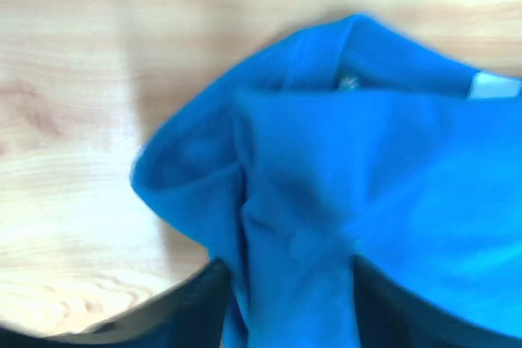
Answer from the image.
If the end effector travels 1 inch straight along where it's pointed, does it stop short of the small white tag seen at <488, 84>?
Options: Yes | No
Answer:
Yes
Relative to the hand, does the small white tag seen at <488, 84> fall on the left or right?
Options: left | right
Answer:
right
